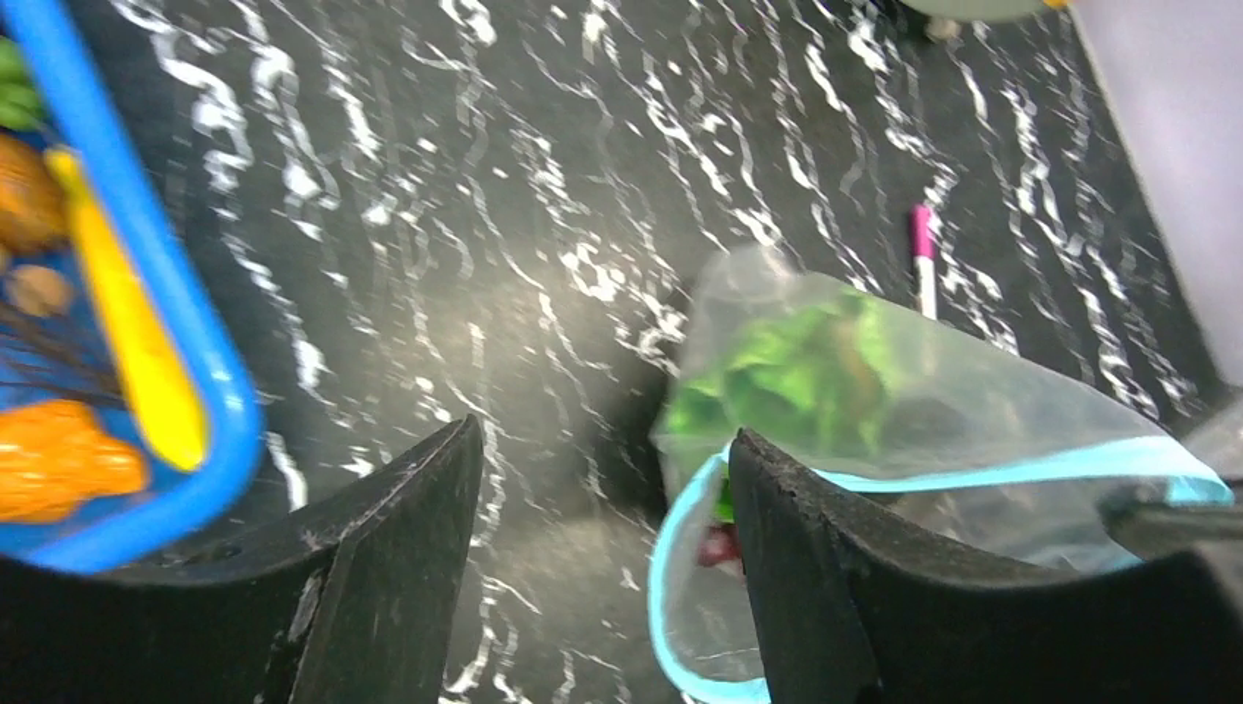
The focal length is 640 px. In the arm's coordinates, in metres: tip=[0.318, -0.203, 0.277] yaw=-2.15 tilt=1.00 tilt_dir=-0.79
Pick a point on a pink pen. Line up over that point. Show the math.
Pink pen: pixel (921, 257)
Where the gripper would land: (481, 425)
Error right in the picture ≈ 0.341 m
Error up in the picture ≈ 0.130 m
Picture right, in the arm's axes = (cos(yaw), sin(yaw)) = (cos(-2.15), sin(-2.15)) = (-0.547, -0.837)
Picture up, in the arm's axes = (-sin(yaw), cos(yaw)) = (0.837, -0.547)
Move = error right · picture right + error up · picture up = 0.341 · (-0.547, -0.837) + 0.130 · (0.837, -0.547) = (-0.078, -0.357) m
Target = tip + move = (0.318, -0.203) + (-0.078, -0.357) = (0.240, -0.560) m
Length of the move = √((-0.078)² + (-0.357)²) = 0.365 m
Lined up to begin with (within 0.02 m)? 0.365 ≥ 0.02, so no
